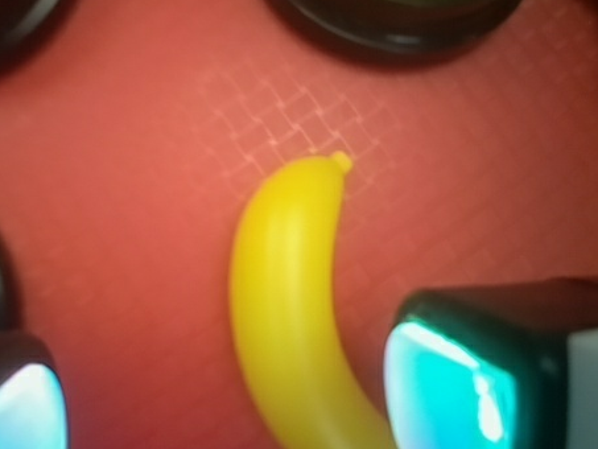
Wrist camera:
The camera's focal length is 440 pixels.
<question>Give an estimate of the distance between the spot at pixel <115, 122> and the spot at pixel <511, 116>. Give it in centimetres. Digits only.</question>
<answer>11.7</answer>
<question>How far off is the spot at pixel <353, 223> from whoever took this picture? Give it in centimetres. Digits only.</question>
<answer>12.4</answer>
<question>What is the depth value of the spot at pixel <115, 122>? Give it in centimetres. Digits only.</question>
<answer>11.9</answer>
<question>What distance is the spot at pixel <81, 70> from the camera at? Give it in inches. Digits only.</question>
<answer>4.7</answer>
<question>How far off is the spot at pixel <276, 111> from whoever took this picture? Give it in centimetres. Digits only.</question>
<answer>12.5</answer>
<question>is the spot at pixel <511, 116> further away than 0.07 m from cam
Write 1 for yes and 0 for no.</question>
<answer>1</answer>
